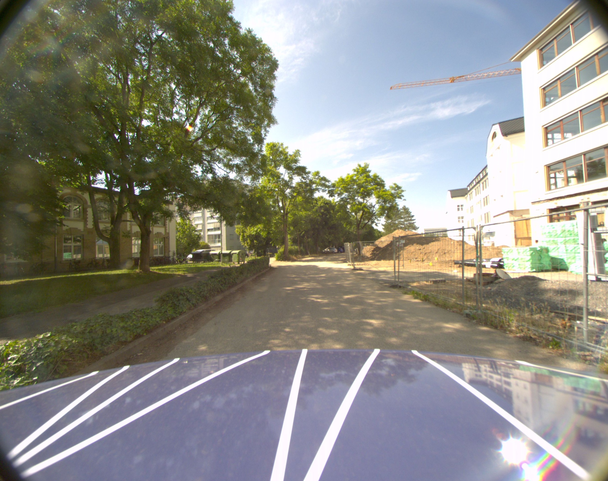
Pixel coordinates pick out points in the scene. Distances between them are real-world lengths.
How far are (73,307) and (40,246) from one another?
5.06m

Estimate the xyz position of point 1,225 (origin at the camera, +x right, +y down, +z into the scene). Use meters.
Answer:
(-11.00, -0.63, 7.73)

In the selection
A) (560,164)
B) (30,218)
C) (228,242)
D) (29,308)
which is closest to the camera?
(29,308)

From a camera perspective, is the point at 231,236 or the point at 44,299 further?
the point at 231,236

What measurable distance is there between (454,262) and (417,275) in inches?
258

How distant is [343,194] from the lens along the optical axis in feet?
93.8

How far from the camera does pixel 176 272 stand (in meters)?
14.7

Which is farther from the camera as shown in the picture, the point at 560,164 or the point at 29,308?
the point at 560,164

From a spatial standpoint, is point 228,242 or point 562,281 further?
point 228,242

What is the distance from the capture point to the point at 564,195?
62.2 feet

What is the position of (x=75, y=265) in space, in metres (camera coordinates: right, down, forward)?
(-18.88, 1.88, 17.58)

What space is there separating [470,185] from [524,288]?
7590 centimetres

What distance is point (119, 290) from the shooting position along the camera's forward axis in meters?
8.39

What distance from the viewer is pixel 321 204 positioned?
121ft

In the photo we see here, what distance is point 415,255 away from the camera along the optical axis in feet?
68.7

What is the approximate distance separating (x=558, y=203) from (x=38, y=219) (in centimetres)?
3629

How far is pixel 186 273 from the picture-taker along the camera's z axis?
13202 millimetres

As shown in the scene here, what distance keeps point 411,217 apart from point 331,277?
253 ft

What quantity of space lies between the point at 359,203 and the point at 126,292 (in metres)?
22.0

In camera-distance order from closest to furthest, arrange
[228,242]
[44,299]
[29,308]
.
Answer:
[29,308] < [44,299] < [228,242]

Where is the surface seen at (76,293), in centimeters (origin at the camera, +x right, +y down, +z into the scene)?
(-836, 185, 779)

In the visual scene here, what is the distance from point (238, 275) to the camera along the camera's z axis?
8.94 metres

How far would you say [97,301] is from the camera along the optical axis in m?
6.89
